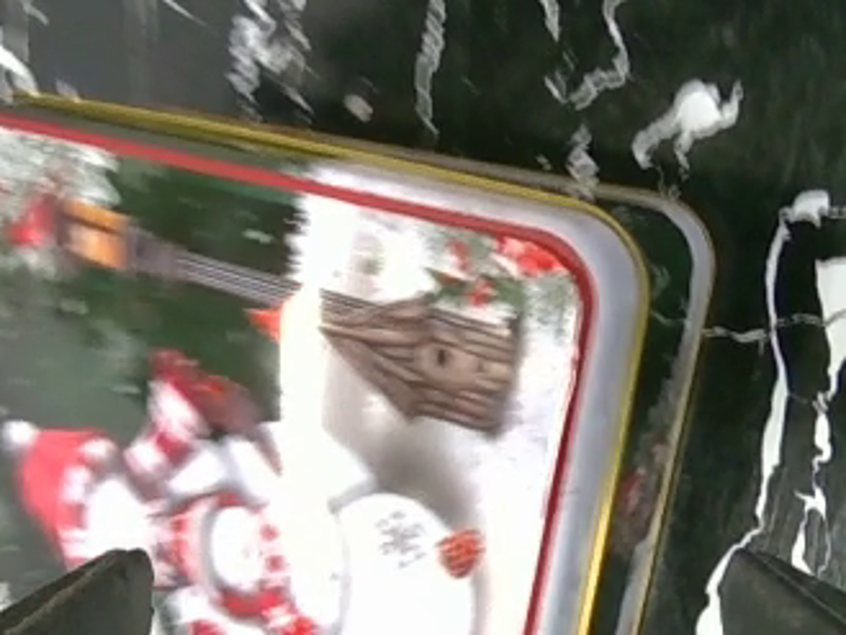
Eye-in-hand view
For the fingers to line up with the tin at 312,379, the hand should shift two centimetres left.
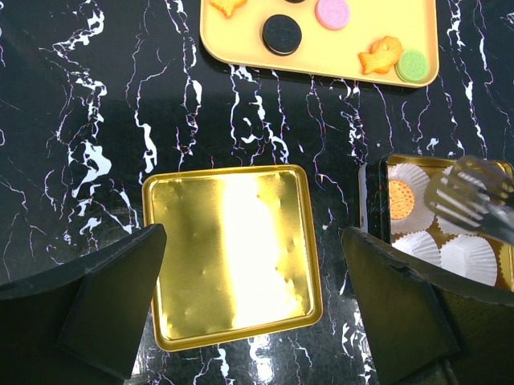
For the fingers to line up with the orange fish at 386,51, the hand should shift sixteen centimetres right.
